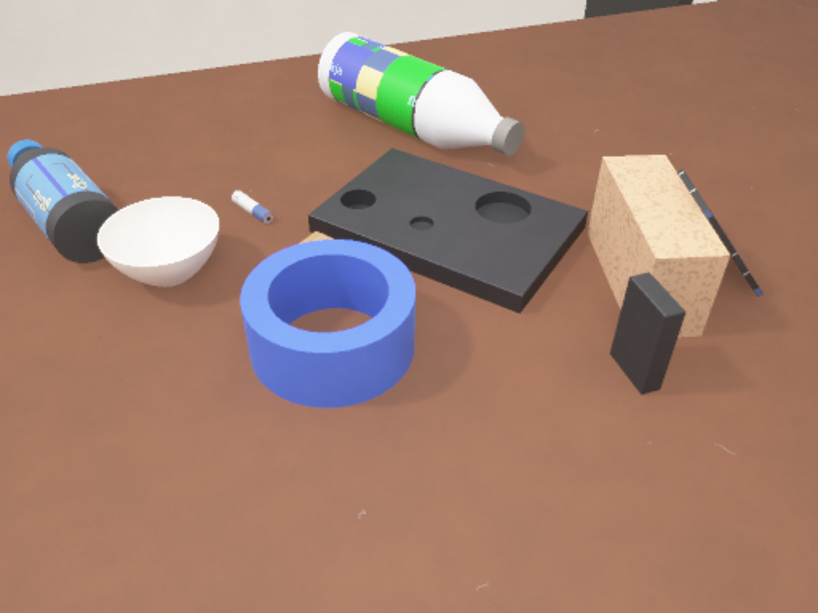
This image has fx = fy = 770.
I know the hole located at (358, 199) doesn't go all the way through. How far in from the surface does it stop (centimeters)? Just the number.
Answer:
1.5
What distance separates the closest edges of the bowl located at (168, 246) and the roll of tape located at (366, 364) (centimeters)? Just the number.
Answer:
5.2
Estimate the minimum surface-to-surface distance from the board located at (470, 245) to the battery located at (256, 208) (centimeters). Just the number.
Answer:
3.3
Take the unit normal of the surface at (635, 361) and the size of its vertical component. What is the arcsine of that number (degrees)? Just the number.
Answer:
0
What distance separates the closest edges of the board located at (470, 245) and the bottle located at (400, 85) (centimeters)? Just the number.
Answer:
2.6
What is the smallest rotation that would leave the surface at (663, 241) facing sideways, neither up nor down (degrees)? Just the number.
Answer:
90
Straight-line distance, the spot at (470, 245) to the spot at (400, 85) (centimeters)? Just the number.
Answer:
19.7
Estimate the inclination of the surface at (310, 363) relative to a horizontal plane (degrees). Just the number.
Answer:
90
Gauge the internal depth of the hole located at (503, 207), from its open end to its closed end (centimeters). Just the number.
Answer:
1.1
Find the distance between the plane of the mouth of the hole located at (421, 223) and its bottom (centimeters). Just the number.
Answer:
0.5
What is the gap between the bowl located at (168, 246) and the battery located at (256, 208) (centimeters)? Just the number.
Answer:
5.1
